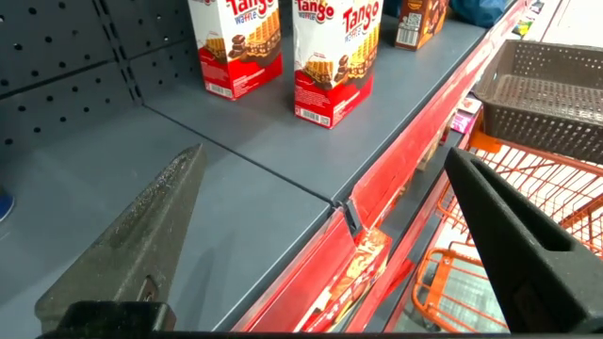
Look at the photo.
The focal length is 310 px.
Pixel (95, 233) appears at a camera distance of 22.8 cm.
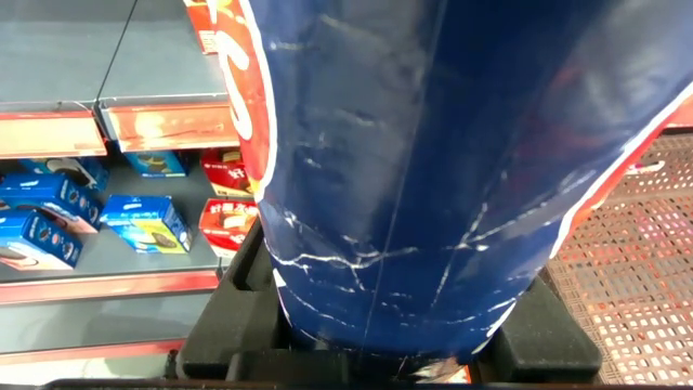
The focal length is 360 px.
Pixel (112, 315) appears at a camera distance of 91.2 cm.
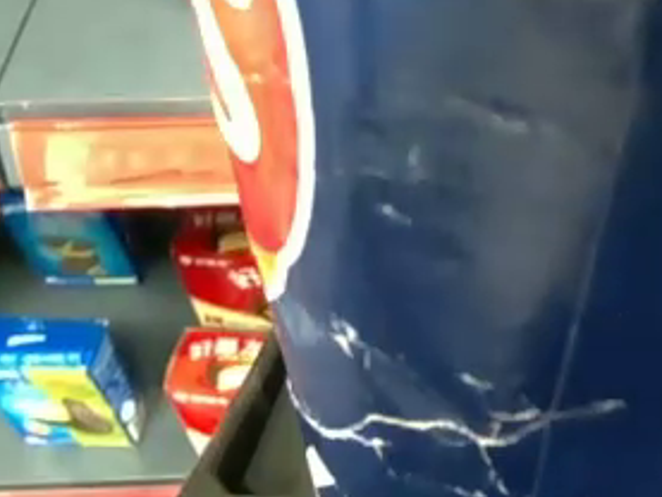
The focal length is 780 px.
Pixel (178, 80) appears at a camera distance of 37.0 cm.
